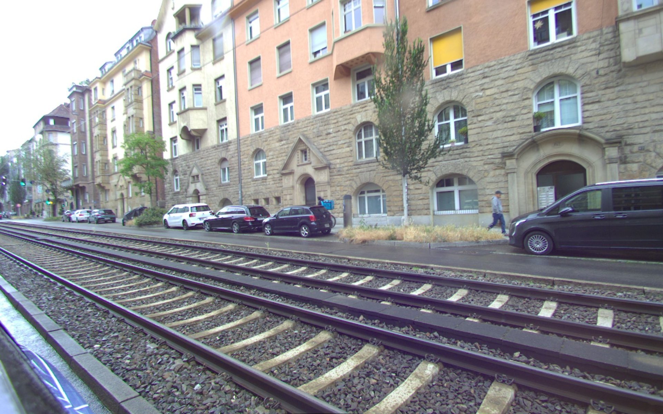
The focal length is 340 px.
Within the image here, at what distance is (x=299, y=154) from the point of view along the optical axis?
21.9 meters

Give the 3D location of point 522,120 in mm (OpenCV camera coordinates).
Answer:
(7833, -3311, 13764)

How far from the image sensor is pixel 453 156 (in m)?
15.6

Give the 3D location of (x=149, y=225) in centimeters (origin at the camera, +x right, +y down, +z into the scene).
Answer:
(-1374, 150, 2675)

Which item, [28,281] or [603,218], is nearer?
[28,281]

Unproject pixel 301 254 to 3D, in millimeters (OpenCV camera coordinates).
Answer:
(-705, 1346, 9883)

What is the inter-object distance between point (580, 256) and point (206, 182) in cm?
2665

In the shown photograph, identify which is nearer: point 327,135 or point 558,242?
point 558,242

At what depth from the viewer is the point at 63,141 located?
6934cm

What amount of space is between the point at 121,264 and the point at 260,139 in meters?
15.9

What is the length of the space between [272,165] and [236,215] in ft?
19.5

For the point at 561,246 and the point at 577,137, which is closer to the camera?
the point at 561,246

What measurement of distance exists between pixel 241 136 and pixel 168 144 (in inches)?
475

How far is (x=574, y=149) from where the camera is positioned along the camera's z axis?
1268 centimetres

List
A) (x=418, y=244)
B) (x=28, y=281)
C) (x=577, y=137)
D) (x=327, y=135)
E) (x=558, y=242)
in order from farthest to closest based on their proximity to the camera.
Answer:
(x=327, y=135)
(x=577, y=137)
(x=418, y=244)
(x=558, y=242)
(x=28, y=281)

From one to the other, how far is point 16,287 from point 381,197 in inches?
594

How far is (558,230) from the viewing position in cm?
907

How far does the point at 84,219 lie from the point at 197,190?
58.5 feet

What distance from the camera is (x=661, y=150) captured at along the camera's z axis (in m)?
11.1

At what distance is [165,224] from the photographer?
79.3ft

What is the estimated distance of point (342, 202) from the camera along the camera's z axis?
19836mm

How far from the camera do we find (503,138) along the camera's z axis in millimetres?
14199

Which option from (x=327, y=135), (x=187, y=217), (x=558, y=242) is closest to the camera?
(x=558, y=242)
